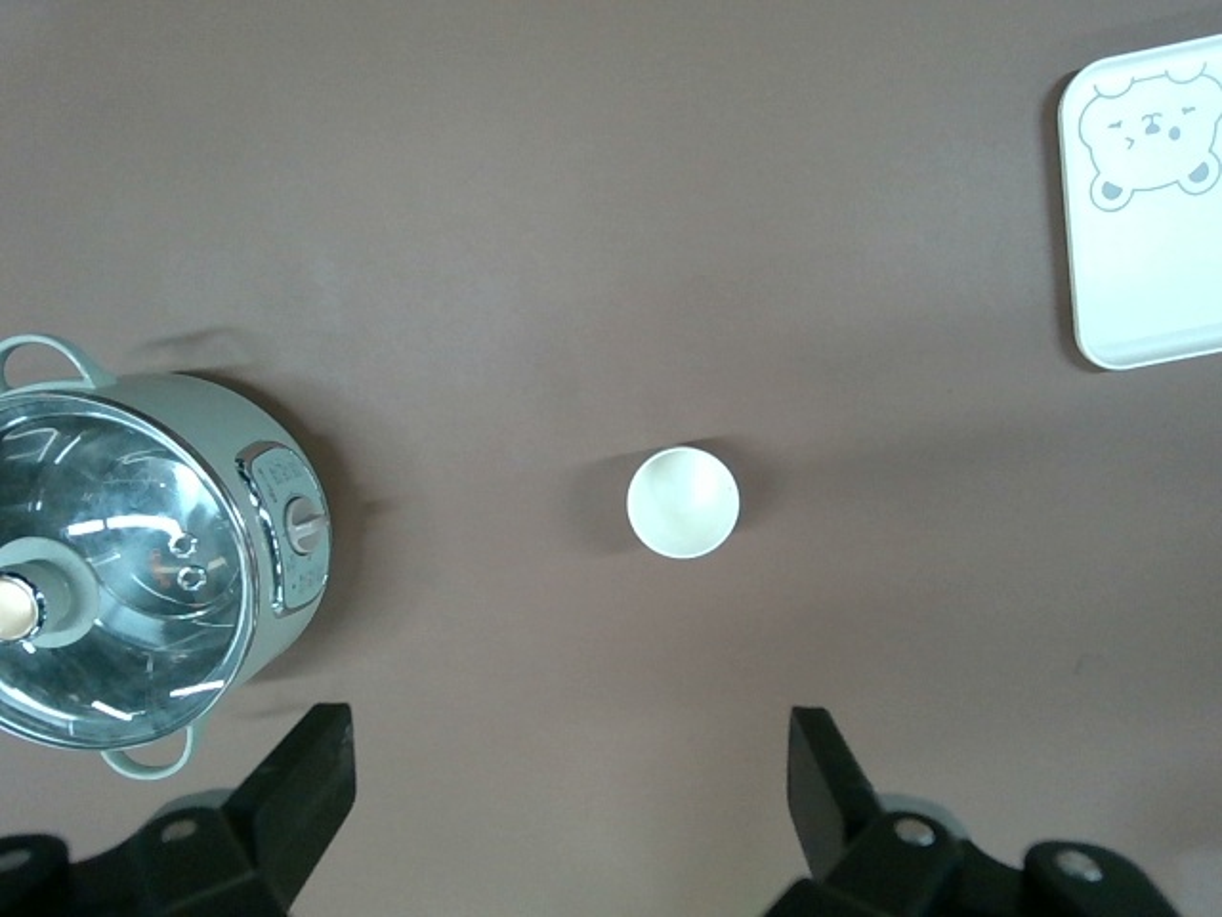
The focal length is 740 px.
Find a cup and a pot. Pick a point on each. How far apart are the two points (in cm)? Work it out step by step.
Cup: at (684, 491), depth ≈ 51.7 cm
Pot: at (167, 524), depth ≈ 53.2 cm
Difference across the image ≈ 37.4 cm
Depth difference = 53.2 - 51.7 = 1.5 cm
Total distance = sqrt(difference across the image^2 + depth difference^2) = sqrt(37.4^2 + 1.5^2) = 37.4 cm
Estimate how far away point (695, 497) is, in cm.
51.6
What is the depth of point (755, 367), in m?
0.573
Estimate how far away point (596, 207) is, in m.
0.555
